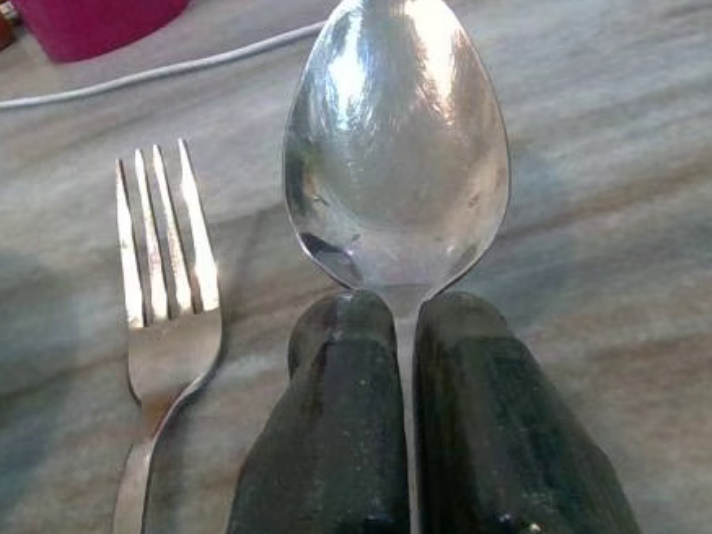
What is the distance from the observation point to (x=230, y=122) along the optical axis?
0.221 meters

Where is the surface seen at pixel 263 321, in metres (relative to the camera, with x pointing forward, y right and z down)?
(0.137, -0.019, 0.011)

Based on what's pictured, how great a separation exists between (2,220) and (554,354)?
0.182 meters

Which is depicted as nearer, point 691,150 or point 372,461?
point 372,461

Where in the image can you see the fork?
(165, 288)

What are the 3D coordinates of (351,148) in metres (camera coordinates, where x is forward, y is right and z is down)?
(0.126, -0.001, -0.022)

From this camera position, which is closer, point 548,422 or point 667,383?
point 548,422

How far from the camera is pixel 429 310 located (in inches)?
4.18

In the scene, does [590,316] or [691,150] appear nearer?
[590,316]

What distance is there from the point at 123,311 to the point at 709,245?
0.123 metres

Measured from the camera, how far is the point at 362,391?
71 mm

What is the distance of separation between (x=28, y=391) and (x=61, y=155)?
12.8 cm

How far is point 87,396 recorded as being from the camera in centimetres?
13.5

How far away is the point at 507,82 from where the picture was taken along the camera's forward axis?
0.187 meters

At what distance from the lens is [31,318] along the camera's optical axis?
163mm

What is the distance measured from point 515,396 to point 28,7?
33.3 centimetres

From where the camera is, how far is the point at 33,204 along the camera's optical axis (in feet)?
0.710

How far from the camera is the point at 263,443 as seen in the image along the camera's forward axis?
6.8 cm
